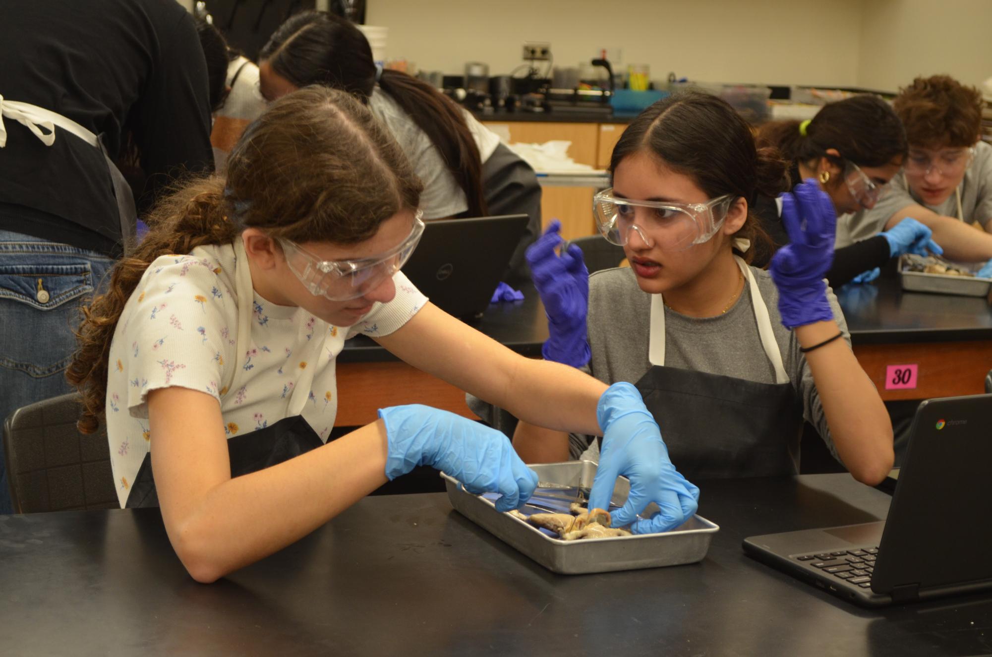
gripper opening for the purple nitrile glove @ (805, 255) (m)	0.082
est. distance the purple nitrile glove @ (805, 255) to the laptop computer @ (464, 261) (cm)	71.5
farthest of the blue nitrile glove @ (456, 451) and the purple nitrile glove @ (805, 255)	purple nitrile glove
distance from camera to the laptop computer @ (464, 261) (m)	2.712
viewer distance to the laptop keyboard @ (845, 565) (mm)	1729
